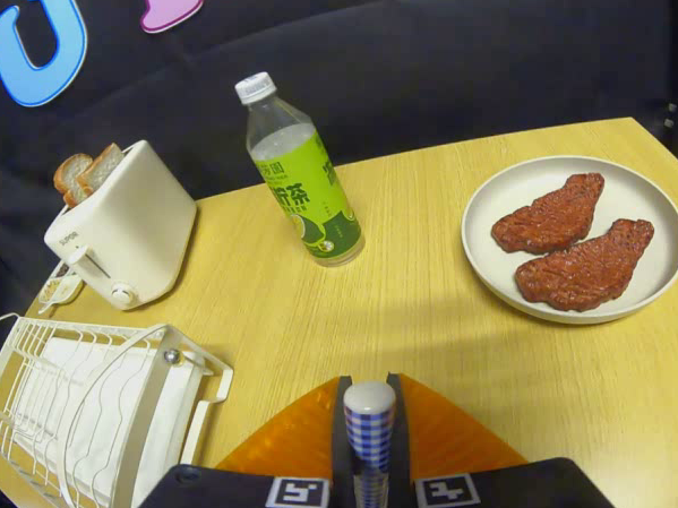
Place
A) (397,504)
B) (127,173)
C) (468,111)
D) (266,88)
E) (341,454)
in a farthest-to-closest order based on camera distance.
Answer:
(468,111), (127,173), (266,88), (341,454), (397,504)

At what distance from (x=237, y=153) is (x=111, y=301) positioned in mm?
345

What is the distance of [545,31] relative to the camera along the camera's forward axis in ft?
1.292

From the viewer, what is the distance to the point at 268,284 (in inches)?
15.04

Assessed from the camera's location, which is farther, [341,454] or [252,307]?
[252,307]

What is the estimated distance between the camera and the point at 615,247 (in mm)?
229

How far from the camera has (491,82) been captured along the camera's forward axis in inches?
18.56

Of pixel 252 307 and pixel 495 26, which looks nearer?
pixel 252 307

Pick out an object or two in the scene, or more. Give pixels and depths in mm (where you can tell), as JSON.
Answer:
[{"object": "spoon", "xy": [368, 427], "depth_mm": 91}, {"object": "white wire dish rack", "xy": [94, 420]}, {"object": "orange basket", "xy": [449, 437]}, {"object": "white toaster", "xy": [123, 229], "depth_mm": 366}, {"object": "clear bottle", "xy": [302, 171]}, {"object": "pale round plate", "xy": [636, 198], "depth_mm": 253}]

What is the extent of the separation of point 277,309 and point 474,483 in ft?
0.984

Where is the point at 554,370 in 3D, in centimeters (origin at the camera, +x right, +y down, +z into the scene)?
(14.1, 9.3, 20.7)

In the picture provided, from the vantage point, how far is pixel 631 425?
15.0 cm

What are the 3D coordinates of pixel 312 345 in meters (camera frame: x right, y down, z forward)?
(-0.023, 0.089, 0.305)

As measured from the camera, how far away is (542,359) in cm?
21.7

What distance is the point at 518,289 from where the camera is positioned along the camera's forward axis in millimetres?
257

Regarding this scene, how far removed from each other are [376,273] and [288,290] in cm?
9.1

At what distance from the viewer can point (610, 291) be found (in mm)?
212

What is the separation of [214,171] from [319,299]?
411 millimetres
